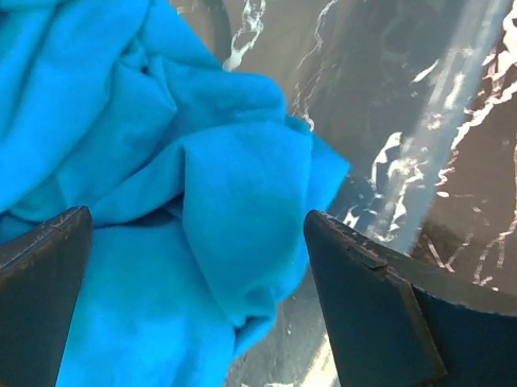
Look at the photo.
- fingertips—the blue t-shirt seen at (20, 70) distance, in mm? Reply in plain English.
- approx 90 mm
- The bin seen at (458, 37), left or right of the fingertips, and how much, in mm? Reply in plain English.
- Approximately 153 mm to the right.
- The bin seen at (458, 37) — depth, in mm? Reply in plain English.
- I'd say 244 mm.
